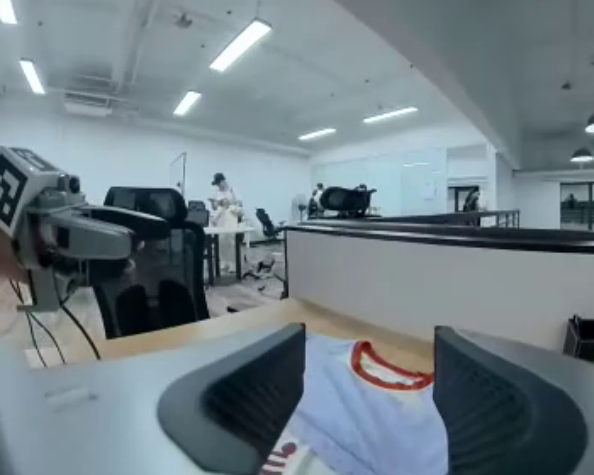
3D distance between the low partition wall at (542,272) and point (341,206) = 1.099 m
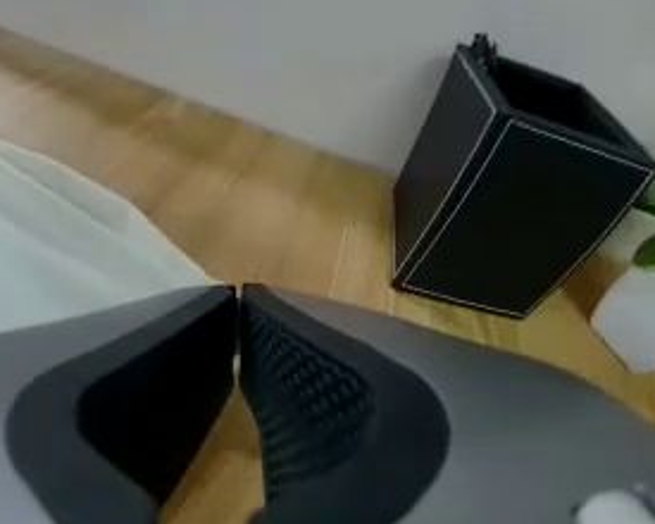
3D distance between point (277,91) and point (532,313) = 0.230 m
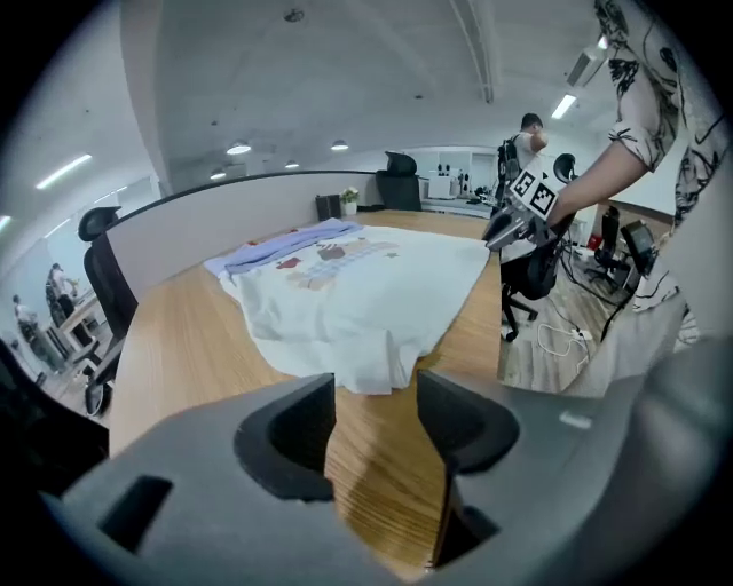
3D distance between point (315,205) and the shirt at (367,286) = 0.752 m
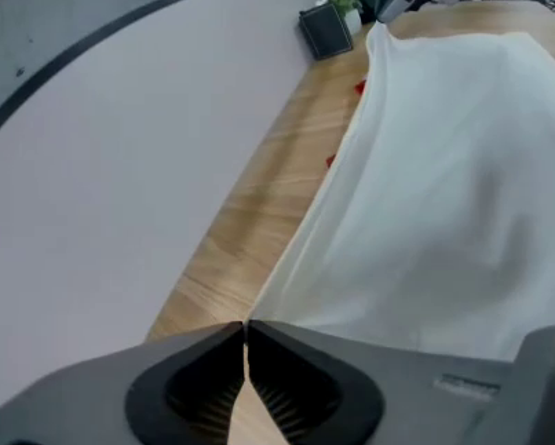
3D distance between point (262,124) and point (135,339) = 0.351 m
